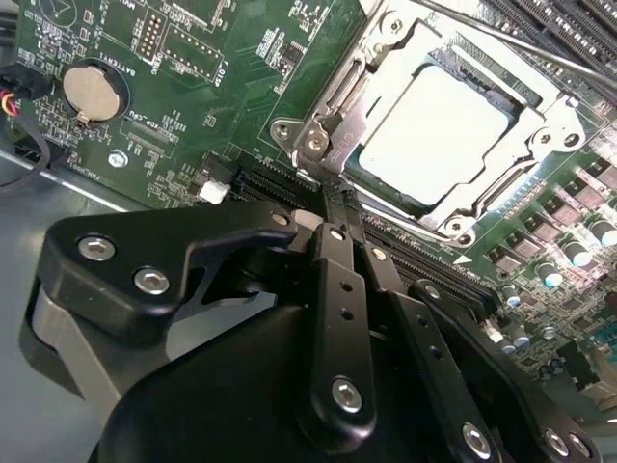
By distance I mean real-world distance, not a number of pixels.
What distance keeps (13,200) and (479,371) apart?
0.165 metres

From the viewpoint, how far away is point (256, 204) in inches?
4.42

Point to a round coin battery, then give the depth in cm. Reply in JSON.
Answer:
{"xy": [95, 92], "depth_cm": 13.5}

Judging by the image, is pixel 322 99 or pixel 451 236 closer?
pixel 322 99

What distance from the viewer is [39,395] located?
248mm

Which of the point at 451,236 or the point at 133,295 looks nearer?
the point at 133,295

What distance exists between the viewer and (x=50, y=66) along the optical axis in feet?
0.449

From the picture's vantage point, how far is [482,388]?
9.5 centimetres

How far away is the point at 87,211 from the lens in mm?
155

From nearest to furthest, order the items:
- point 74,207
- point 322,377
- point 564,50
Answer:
point 322,377 < point 564,50 < point 74,207

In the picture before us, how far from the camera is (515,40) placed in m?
0.124

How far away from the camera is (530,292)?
0.619 feet

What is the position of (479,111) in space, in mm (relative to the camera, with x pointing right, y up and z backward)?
(60, 41, -131)

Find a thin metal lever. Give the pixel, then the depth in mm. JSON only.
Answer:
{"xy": [540, 53], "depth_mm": 126}

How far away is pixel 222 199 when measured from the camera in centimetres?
14.7

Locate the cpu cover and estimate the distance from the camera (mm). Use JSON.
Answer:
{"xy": [337, 124], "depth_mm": 139}

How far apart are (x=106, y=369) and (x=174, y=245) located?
0.028 m

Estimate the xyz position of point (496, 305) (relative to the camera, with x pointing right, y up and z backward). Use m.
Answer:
(0.089, -0.036, -0.179)

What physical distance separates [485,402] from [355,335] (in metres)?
0.043

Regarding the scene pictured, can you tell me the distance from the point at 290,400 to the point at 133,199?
0.134m
